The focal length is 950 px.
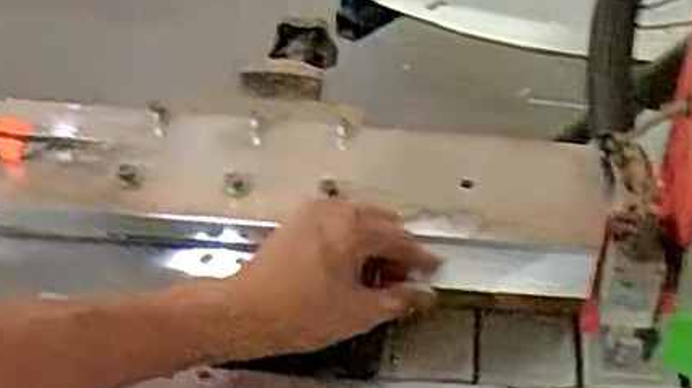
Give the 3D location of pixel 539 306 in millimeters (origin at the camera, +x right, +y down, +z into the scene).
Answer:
(121, 71, 584)

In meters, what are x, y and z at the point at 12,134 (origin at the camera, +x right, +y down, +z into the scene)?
(-0.215, -0.038, 0.674)

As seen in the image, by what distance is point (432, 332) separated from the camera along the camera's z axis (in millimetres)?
576

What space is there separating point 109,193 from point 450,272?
0.231m

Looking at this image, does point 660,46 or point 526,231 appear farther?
point 660,46

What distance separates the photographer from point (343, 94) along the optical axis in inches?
36.68

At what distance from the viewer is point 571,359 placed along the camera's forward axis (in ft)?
1.828

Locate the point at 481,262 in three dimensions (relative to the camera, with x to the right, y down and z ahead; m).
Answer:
(0.087, 0.044, 0.606)

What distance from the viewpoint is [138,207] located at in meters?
0.651

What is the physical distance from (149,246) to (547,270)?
0.263m

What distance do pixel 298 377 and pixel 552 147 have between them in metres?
0.250

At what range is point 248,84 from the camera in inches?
31.82

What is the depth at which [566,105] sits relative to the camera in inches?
32.78

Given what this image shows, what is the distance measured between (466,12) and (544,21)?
7.4cm

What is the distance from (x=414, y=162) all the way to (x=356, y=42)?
10.11 inches

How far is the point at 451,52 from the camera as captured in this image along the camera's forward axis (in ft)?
2.834

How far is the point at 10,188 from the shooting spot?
67.1cm

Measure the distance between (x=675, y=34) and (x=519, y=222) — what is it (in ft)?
0.791

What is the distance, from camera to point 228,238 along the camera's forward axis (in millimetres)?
644
